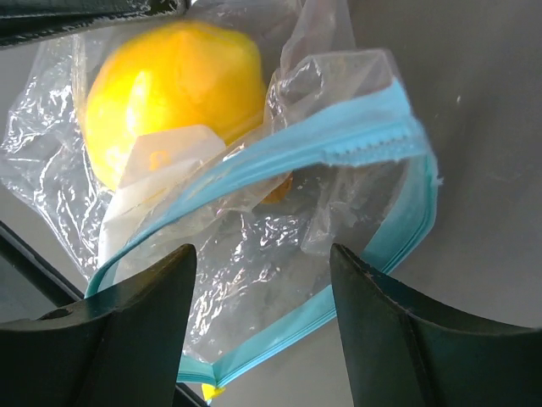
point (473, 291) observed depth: 0.141 metres.
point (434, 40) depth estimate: 0.122 metres.
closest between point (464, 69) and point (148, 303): Point (148, 303).
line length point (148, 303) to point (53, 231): 0.234 metres.
